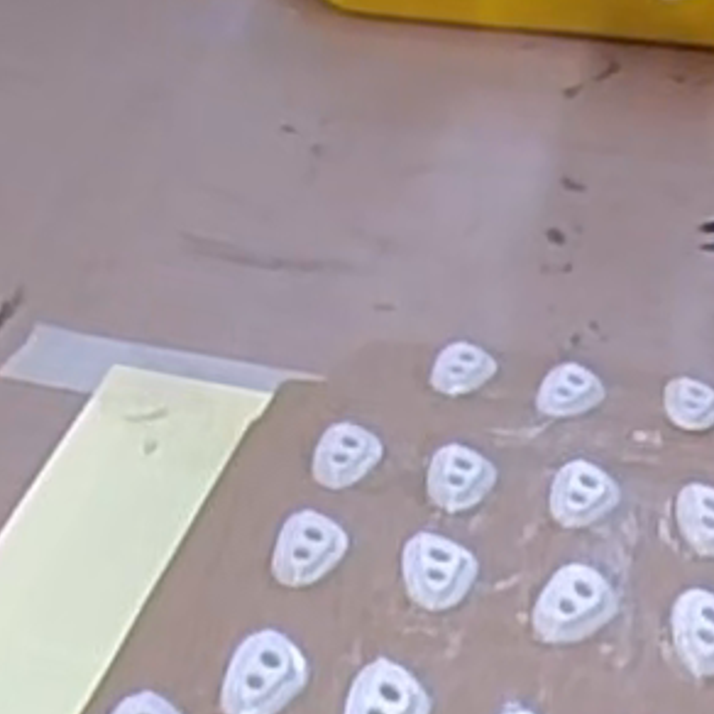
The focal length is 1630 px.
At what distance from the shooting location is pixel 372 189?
0.520 metres

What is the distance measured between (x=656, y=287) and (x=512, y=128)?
0.307 feet

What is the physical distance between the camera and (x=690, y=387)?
1.413ft

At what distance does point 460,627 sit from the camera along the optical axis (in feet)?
1.180

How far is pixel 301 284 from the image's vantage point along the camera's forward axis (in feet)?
1.593

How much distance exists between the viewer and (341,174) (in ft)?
1.734

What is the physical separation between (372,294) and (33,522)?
0.126m

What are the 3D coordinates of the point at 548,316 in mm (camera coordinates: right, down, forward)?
(55, -12, 468)

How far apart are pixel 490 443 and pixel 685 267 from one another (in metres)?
0.106

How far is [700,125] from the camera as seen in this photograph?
21.53 inches

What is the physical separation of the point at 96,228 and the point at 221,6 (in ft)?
0.482

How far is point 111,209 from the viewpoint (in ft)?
1.698

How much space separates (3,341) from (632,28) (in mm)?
256

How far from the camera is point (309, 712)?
0.342 meters

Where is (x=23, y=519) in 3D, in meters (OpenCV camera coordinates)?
(-0.083, 0.040, 0.410)

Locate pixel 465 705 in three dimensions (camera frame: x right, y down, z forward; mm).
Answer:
(23, 73, 343)

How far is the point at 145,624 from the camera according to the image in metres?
0.370
